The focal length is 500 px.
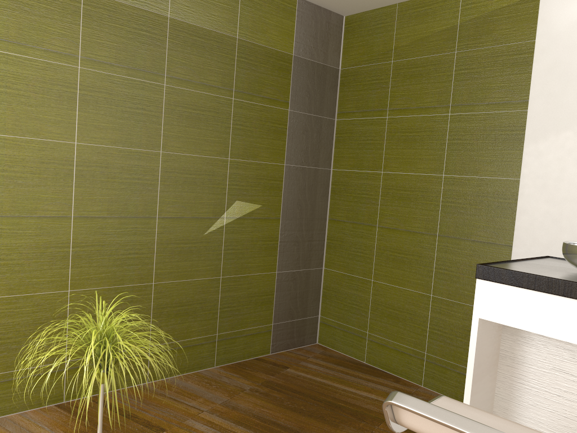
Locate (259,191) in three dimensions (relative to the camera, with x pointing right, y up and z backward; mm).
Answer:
(-215, 182, -3700)

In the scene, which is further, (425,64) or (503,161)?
(425,64)

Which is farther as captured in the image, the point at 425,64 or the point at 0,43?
the point at 425,64

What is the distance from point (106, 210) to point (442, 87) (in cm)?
235

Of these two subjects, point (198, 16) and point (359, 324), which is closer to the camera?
point (198, 16)

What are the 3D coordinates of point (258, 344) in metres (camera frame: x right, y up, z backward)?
(-0.23, -0.99, -3.86)

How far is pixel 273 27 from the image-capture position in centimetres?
362

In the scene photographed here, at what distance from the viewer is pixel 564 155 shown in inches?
113

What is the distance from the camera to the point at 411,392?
11.3 ft

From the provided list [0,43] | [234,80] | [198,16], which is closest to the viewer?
[0,43]

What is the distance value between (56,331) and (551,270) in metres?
2.53

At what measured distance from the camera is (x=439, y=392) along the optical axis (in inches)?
135

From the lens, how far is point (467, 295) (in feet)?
10.8

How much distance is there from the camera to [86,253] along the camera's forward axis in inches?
114

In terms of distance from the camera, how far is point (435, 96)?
3.47m

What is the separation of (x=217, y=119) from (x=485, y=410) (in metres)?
2.37

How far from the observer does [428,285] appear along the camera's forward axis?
351cm

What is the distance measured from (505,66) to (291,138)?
5.11 ft

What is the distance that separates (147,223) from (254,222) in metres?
0.85

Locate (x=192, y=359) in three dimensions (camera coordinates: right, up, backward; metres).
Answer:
(-0.66, -0.99, -3.47)

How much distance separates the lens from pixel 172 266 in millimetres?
3277

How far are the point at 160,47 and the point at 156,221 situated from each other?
108 cm

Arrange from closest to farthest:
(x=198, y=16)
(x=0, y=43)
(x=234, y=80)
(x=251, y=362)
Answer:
1. (x=0, y=43)
2. (x=198, y=16)
3. (x=234, y=80)
4. (x=251, y=362)
